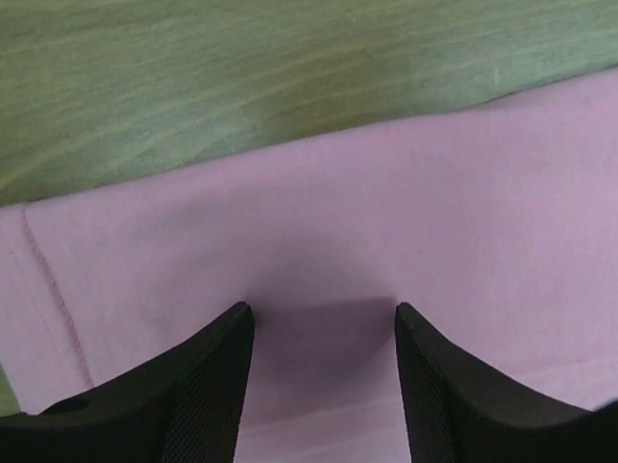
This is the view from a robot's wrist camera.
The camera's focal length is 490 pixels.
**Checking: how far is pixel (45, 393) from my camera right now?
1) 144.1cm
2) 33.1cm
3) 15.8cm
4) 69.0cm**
3

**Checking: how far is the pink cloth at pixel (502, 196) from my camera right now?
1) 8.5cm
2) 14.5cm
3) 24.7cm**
2

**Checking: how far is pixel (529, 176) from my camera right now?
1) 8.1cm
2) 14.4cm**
2

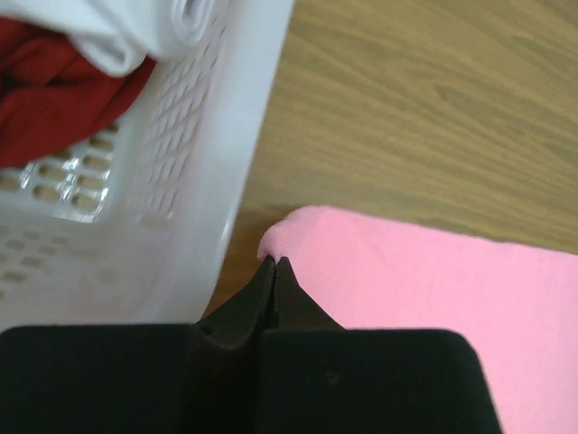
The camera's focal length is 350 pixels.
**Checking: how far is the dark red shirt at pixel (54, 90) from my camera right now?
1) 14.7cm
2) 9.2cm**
1

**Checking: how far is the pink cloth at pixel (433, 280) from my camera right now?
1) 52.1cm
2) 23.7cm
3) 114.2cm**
2

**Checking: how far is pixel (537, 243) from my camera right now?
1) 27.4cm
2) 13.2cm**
1

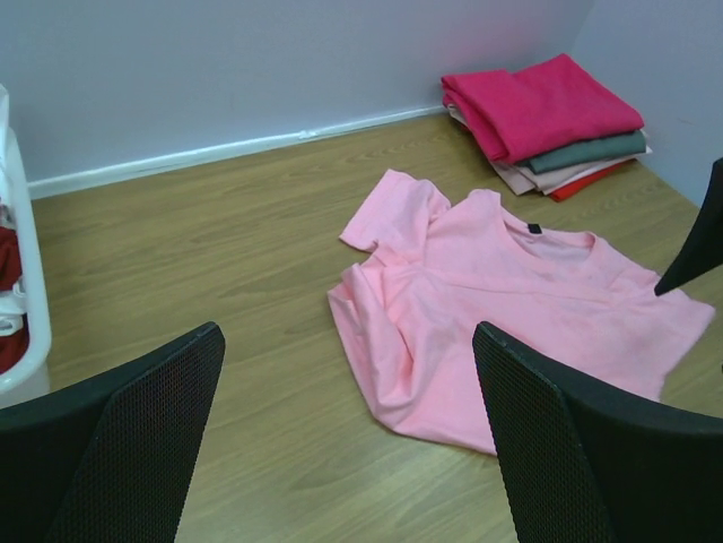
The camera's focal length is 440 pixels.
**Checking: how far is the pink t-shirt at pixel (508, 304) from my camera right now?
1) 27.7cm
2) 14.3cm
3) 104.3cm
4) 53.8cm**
4

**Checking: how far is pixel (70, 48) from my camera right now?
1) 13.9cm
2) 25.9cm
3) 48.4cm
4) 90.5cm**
3

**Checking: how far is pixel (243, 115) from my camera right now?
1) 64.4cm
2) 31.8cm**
1

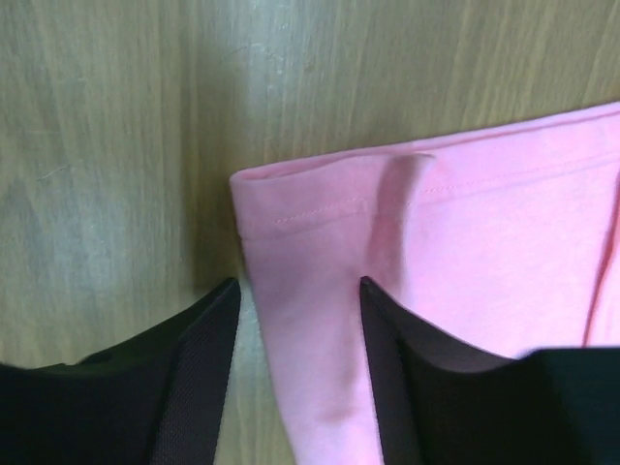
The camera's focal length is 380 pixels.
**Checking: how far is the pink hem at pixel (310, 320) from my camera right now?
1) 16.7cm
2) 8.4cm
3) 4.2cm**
1

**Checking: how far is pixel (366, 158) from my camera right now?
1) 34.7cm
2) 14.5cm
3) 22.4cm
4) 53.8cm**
2

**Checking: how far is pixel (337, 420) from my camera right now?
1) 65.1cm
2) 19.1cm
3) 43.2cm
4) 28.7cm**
2

